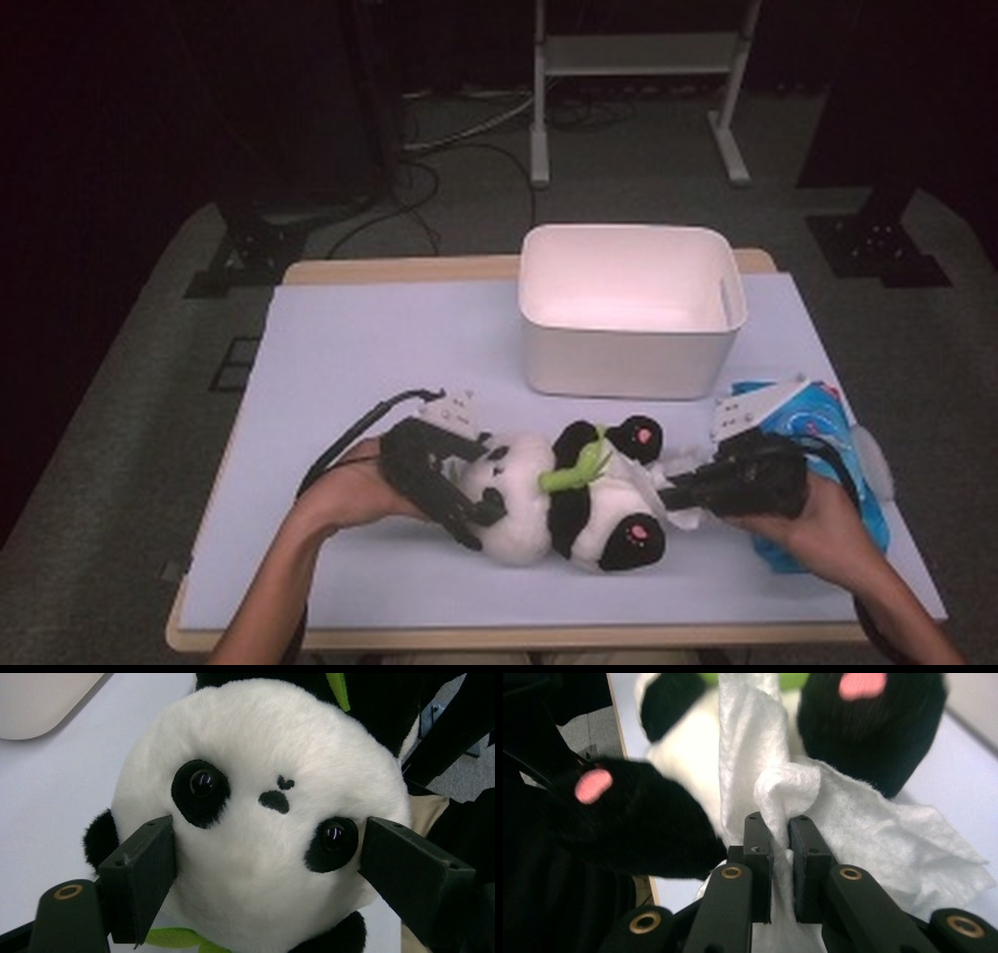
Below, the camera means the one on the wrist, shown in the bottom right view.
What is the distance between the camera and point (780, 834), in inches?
The depth is 3.8 inches.

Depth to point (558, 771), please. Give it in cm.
The camera is 45.2 centimeters from point (558, 771).

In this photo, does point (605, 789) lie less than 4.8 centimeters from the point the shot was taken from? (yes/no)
no

